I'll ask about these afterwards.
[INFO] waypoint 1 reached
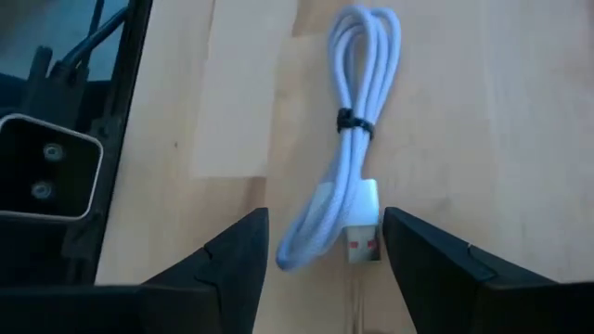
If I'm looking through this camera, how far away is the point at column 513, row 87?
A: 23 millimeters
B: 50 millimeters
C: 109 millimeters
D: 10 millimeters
C
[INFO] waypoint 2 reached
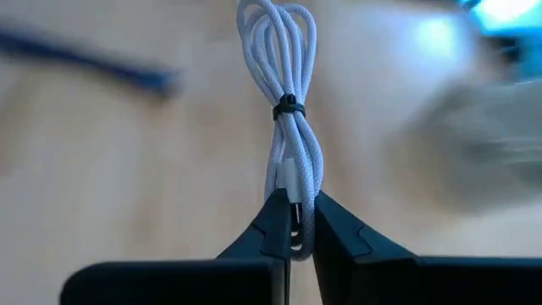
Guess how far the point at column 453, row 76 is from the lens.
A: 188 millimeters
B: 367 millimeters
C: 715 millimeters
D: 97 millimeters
B
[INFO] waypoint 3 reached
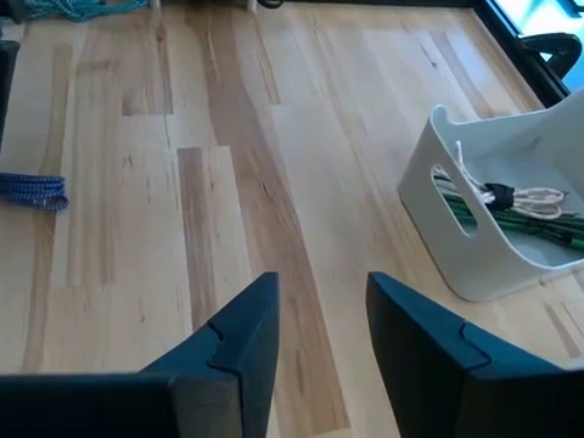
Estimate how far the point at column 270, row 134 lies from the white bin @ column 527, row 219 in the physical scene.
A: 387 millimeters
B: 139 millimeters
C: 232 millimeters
C
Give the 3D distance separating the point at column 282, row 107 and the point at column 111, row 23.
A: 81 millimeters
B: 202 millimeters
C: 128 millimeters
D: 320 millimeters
B
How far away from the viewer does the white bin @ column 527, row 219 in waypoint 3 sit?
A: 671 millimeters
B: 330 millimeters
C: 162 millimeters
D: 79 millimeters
B
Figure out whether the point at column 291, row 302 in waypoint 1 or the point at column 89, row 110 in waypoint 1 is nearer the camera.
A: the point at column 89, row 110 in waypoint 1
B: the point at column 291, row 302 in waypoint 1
B
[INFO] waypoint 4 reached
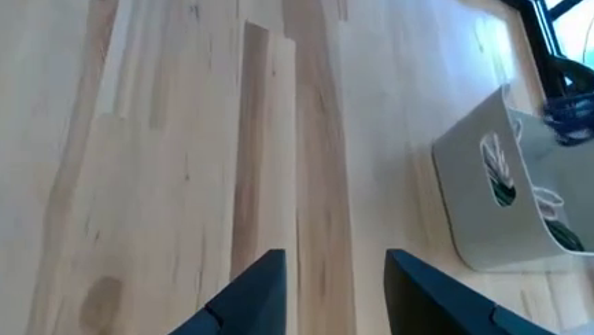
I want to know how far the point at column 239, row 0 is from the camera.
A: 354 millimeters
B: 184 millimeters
A
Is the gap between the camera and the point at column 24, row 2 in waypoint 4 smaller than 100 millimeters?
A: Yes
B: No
B
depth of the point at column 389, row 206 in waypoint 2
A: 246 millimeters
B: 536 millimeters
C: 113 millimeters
A
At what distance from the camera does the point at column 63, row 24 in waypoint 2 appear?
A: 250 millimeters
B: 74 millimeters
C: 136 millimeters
A
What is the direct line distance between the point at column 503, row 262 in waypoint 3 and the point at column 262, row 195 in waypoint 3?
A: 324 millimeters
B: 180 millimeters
B
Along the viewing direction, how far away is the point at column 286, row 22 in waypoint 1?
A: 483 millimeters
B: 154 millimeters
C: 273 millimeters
B
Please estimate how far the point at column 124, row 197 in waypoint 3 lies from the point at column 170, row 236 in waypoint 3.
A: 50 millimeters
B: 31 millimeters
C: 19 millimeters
A
